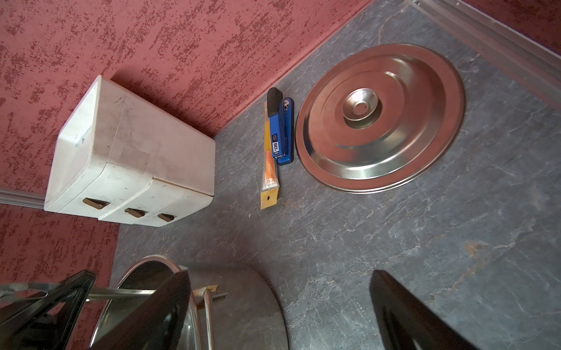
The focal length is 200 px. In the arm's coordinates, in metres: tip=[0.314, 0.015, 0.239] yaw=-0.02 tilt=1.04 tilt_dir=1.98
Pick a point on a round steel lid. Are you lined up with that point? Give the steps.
Round steel lid: pixel (378, 123)
Spot straight below the gripper: (375, 276)
Offset right in the picture ≈ 0.047 m
Offset up in the picture ≈ 0.203 m
Picture right, in the arm's axes = (cos(yaw), sin(yaw)) = (cos(-0.02), sin(-0.02)) = (1.000, -0.020)
Picture up, in the arm's axes = (-sin(yaw), cos(yaw)) = (0.020, 1.000)
Move = offset right * picture right + offset up * picture up = 0.047 * (1.000, -0.020) + 0.203 * (0.020, 1.000) = (0.051, 0.202) m
New position = tip + move = (0.314, 0.015) + (0.051, 0.202) = (0.365, 0.217) m
Distance to move = sqrt(0.051^2 + 0.202^2) = 0.208 m
Lined up (within 0.02 m)? 0.208 >= 0.02, so no
